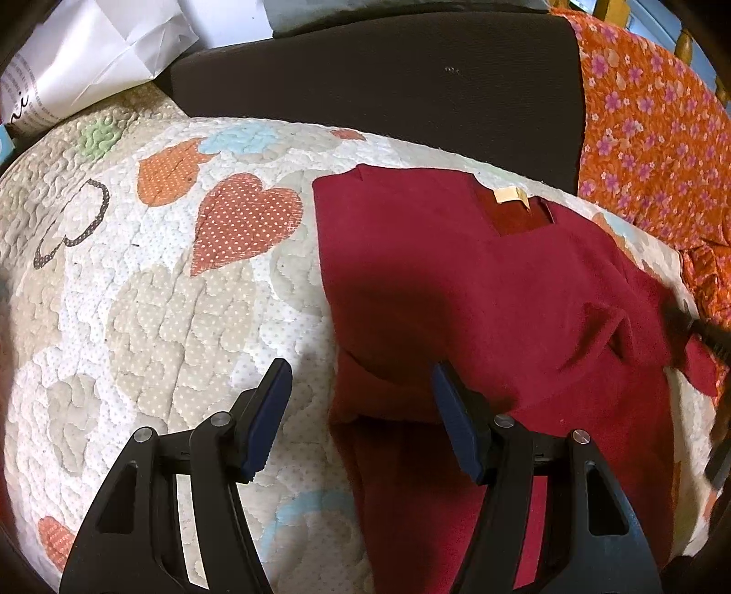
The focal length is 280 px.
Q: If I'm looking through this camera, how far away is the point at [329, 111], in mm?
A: 275 millimeters
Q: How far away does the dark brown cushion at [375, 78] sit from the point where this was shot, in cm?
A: 23.9 centimeters
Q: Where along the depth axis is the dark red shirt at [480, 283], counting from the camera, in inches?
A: 6.3 inches
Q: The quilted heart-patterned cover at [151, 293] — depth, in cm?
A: 15.2 centimeters
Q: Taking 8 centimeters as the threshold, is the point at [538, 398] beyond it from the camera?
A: Yes
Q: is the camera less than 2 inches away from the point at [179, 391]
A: No
